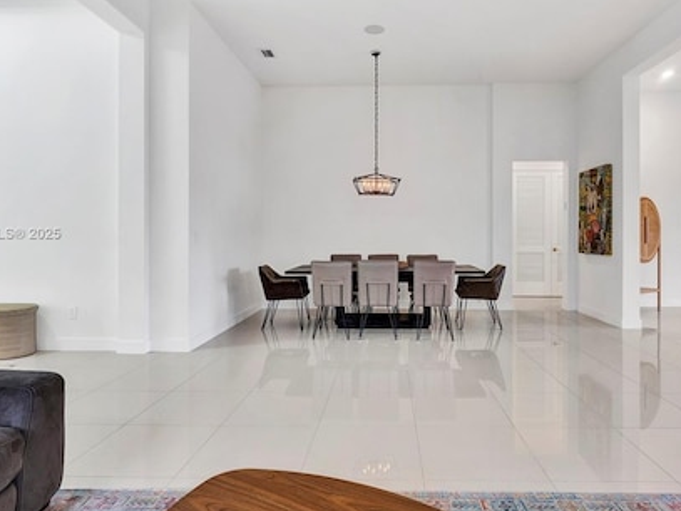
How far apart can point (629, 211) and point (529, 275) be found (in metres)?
3.63

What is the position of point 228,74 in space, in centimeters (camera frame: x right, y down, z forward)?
(-137, -225, 623)

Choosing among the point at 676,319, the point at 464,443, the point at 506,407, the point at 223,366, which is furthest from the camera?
the point at 676,319

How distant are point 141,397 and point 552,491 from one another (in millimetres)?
2753

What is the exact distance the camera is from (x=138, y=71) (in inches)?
191

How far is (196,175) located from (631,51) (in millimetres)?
5147

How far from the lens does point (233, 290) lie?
6574 millimetres

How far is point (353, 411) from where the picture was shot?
128 inches

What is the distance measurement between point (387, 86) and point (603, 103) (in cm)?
318

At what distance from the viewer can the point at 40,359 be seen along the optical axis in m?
4.87

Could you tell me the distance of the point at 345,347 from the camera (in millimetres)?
5136

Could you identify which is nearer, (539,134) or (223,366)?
(223,366)

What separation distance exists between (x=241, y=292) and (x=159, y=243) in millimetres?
2079

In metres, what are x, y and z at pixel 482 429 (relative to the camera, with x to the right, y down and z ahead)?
(0.84, 1.01, 2.89)

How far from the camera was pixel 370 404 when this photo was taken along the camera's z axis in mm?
3360

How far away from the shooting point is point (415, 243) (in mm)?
7819

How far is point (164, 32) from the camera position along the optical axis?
495 cm

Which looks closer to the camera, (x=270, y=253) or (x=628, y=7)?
(x=628, y=7)

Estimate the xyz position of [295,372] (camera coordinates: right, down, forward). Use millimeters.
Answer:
(-357, 962, 4204)

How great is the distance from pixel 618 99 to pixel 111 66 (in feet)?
18.9

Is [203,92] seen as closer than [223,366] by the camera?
No

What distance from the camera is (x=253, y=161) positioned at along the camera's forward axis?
7492 millimetres

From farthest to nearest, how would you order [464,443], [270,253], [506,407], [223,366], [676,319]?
1. [270,253]
2. [676,319]
3. [223,366]
4. [506,407]
5. [464,443]
